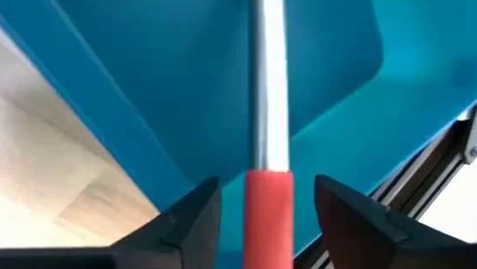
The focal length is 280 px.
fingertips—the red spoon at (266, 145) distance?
21 mm
